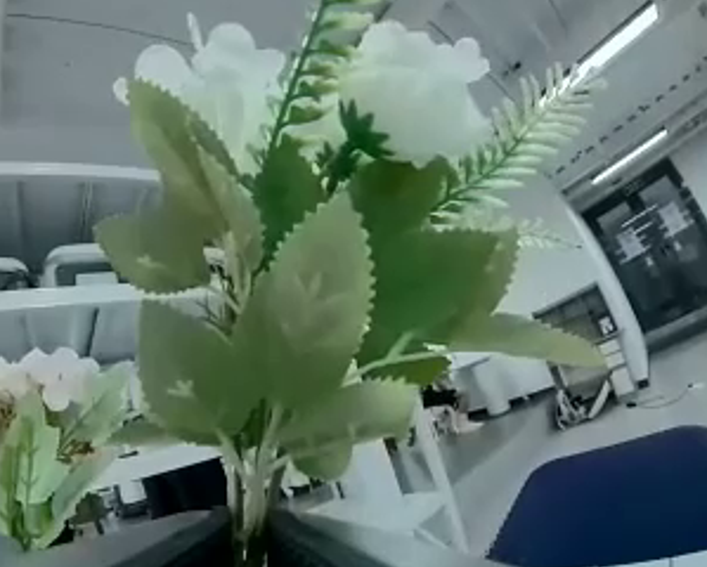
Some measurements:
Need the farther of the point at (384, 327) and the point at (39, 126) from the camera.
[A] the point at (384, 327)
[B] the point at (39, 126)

[B]

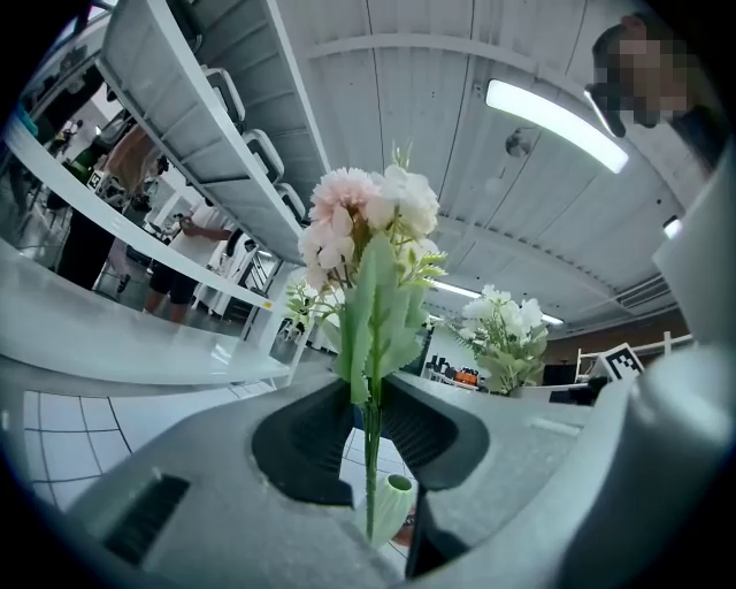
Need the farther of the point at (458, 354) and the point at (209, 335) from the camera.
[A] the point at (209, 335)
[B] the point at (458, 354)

[B]

